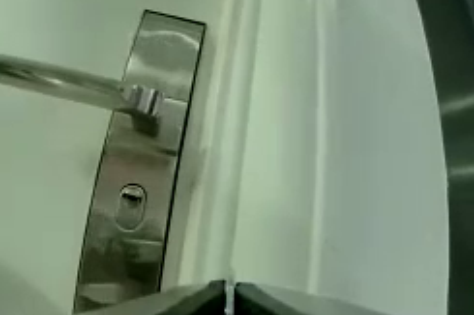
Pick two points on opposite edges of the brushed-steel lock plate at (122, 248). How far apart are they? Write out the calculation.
True size ≈ 6.7 cm
Edge pixels: (101, 159), (177, 173)
Apparent size = sqrt((177 - 101)^2 + (173 - 159)^2) = 77 px
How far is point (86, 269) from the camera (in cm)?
21.3
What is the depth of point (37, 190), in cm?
22.5
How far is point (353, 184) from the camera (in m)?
0.26
